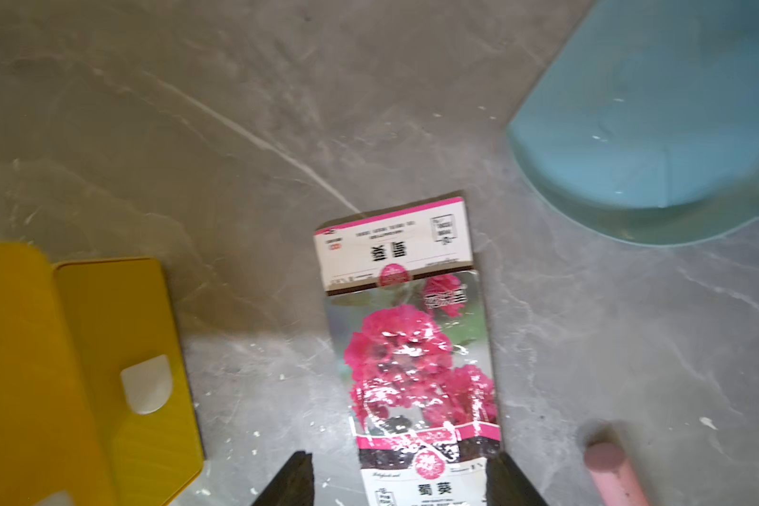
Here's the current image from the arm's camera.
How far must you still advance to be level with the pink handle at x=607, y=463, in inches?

2.9

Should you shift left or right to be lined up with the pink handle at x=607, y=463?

right

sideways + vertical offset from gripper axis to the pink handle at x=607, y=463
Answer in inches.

right 5.4 / down 3.8

